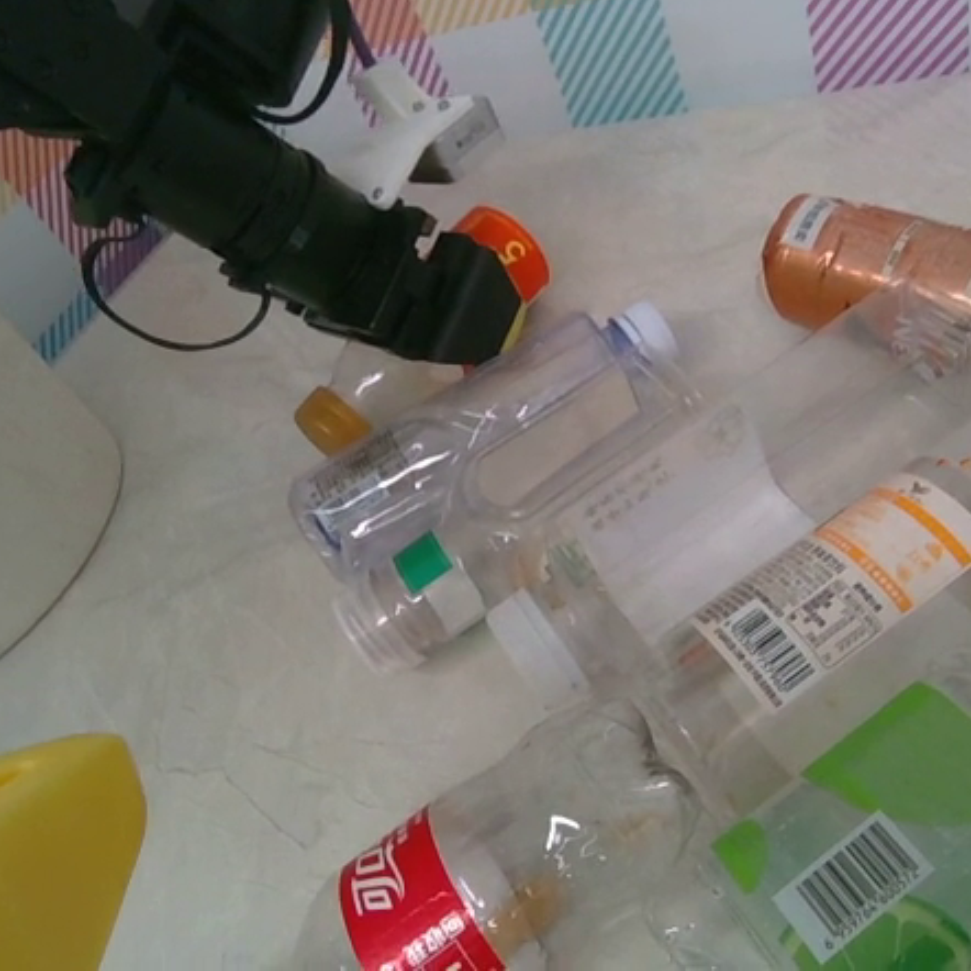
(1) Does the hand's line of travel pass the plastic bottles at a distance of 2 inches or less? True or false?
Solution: False
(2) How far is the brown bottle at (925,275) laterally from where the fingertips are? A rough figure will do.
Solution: 5 inches right
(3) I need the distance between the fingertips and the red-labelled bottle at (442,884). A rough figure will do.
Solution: Roughly 6 inches
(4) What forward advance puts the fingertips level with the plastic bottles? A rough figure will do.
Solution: Roughly 8 inches
